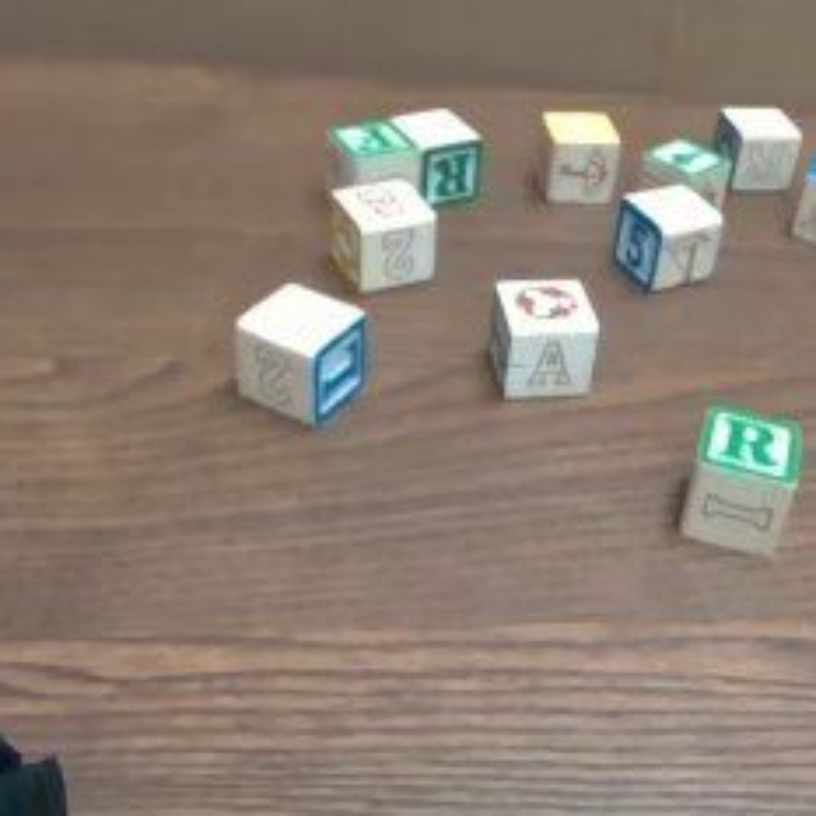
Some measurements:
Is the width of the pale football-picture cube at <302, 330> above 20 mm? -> Yes
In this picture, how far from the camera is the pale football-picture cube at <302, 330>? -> 14.0 in
